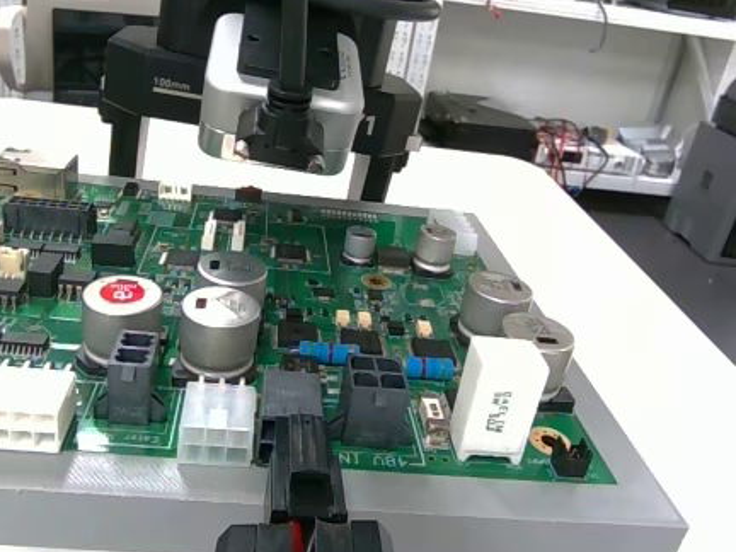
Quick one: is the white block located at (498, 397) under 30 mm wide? Yes
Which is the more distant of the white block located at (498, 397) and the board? The board
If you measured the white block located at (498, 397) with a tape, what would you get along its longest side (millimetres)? 23 mm
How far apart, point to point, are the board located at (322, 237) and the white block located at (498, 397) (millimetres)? 117 mm
